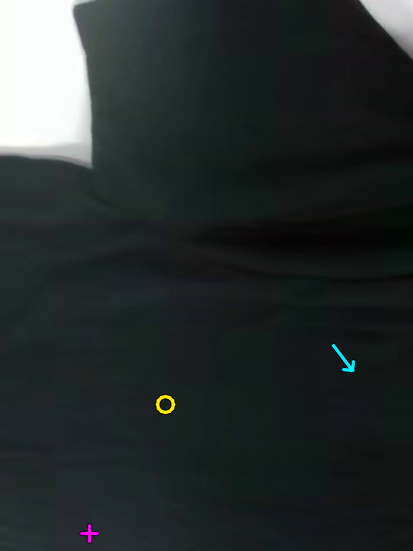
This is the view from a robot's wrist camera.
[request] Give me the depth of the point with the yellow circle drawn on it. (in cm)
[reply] I'd say 34.1 centimeters.
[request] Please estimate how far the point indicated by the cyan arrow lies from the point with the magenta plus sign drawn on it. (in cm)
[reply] 29.7 centimeters
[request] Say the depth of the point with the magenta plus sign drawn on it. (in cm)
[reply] 45.1 centimeters.
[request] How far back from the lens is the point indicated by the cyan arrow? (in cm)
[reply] 28.7 centimeters, roughly.
